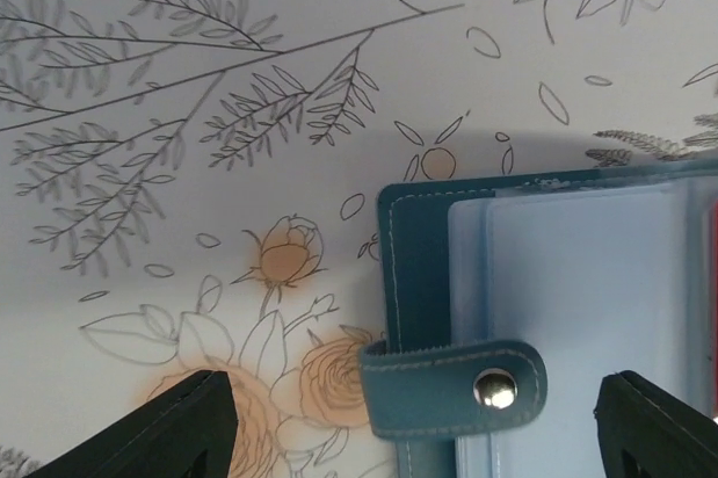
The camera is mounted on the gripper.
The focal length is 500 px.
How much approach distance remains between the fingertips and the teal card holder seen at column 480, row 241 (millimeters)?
28 millimeters
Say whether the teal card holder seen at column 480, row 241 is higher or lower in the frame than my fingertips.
higher
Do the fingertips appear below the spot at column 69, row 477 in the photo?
no
